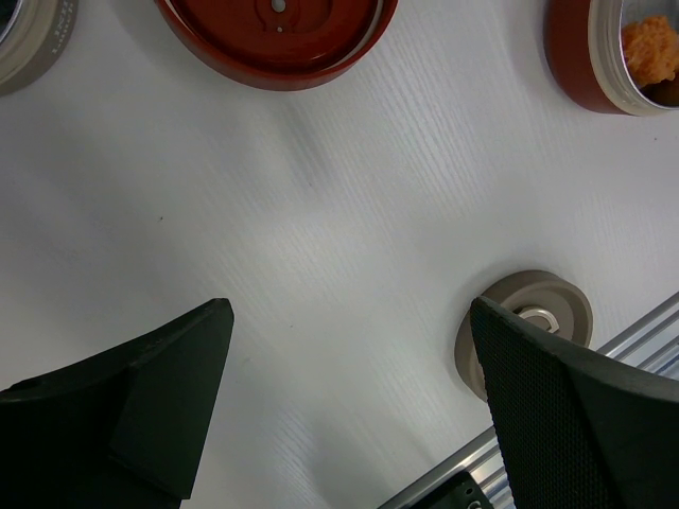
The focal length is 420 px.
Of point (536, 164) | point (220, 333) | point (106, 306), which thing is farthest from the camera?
point (536, 164)

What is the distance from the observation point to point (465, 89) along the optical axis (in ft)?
0.839

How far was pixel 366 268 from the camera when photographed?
0.277 metres

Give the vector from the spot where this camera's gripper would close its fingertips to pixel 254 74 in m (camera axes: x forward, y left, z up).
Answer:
(0.035, 0.041, 0.100)

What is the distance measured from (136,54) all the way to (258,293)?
0.473 feet

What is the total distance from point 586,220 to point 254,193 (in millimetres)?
252

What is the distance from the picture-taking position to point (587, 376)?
0.078 meters

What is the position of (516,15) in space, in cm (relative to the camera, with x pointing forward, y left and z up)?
(24.9, -10.4, 14.6)

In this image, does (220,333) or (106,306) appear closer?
(220,333)

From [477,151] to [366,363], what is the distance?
16.7 cm

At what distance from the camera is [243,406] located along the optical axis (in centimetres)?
28.5

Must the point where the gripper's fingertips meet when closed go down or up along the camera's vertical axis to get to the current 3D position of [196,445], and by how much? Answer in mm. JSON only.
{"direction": "down", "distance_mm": 36}

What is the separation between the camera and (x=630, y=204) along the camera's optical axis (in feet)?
1.072

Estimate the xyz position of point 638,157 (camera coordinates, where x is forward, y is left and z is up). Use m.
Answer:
(0.313, -0.224, 0.075)

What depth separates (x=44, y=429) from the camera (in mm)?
61

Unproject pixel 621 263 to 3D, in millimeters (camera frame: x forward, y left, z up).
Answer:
(345, -233, -7)

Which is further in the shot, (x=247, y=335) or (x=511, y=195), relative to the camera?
(x=511, y=195)

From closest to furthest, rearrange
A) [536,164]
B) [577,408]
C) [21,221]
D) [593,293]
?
1. [577,408]
2. [21,221]
3. [536,164]
4. [593,293]

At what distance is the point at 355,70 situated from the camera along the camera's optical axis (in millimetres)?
233

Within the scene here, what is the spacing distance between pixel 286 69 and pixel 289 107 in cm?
3.7

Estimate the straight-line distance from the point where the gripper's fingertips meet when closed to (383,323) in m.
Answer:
0.151

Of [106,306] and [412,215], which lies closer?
[106,306]

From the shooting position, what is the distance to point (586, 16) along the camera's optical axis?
22.3 cm

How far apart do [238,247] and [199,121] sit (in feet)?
0.241

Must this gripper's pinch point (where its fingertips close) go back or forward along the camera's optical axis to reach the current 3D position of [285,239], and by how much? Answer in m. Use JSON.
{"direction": "forward", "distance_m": 0.105}

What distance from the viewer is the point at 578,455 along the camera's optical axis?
0.255ft

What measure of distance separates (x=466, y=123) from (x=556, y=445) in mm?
218
